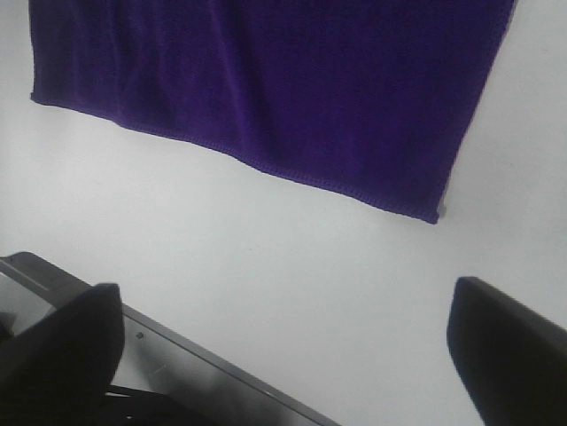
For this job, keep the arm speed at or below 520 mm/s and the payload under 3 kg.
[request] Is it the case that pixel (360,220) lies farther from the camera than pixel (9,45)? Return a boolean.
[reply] False
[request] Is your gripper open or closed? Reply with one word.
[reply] Open
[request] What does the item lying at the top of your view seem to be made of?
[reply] Soft fabric
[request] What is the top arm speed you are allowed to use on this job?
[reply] 520 mm/s
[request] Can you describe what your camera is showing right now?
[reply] A dark purple cloth lies on a white surface, with two dark gripper fingers at the lower corners and the surface's edge at the lower left.
